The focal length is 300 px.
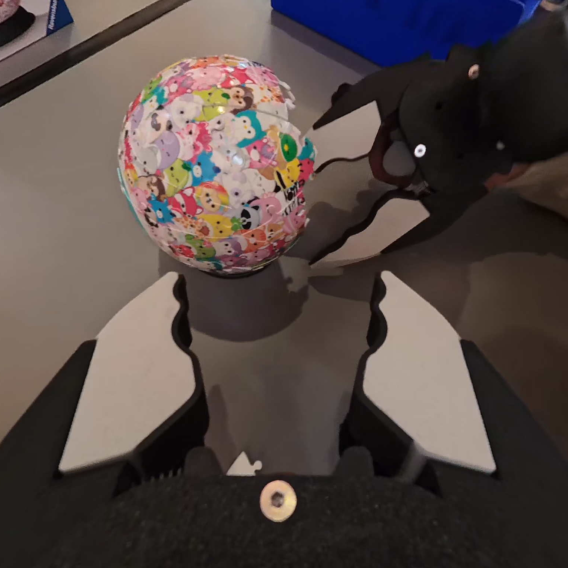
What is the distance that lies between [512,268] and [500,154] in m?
0.159

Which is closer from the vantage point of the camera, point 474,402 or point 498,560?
point 498,560

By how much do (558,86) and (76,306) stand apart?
0.949ft

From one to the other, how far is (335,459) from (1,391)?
23.6 cm

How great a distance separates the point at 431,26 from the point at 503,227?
217 millimetres

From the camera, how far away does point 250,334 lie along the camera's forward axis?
0.235m

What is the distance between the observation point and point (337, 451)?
21.0cm

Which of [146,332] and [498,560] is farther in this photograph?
[146,332]

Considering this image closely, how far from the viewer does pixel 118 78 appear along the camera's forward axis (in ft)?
1.061

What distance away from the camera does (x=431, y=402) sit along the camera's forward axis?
0.068m

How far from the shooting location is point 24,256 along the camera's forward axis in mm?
239

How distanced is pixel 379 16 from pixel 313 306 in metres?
0.328

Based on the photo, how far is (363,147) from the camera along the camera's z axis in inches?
7.64

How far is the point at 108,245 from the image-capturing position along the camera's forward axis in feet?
0.823

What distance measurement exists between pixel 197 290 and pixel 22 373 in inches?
5.21

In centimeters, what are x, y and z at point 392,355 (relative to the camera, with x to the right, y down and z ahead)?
(3.0, 2.0, 8.2)

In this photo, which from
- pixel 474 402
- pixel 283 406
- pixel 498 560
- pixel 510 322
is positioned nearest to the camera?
pixel 498 560

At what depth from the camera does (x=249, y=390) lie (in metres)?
0.219

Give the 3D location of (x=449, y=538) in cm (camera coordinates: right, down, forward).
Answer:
(2.5, 3.8, 4.4)

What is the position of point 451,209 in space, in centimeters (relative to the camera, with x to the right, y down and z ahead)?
(10.7, -4.7, 19.3)

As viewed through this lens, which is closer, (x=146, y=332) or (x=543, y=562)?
(x=543, y=562)

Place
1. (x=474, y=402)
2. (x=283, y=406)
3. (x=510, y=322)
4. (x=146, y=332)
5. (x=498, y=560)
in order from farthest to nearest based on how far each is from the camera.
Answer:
1. (x=510, y=322)
2. (x=283, y=406)
3. (x=146, y=332)
4. (x=474, y=402)
5. (x=498, y=560)

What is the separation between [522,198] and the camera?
320 mm
